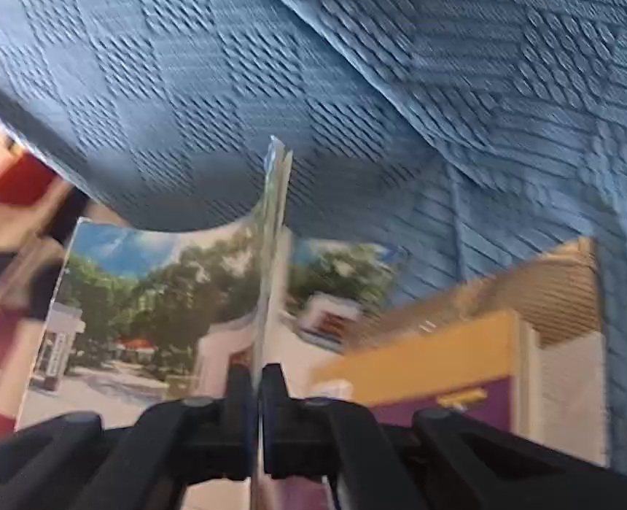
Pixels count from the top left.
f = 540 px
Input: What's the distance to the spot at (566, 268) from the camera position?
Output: About 10.7 inches.
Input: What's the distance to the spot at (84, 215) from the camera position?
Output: About 24.7 inches.
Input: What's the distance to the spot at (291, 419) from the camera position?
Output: About 3.7 inches.
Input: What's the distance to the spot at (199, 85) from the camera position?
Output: About 16.3 inches.
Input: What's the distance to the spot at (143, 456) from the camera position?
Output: About 2.8 inches.
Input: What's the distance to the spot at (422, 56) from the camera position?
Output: About 12.5 inches.
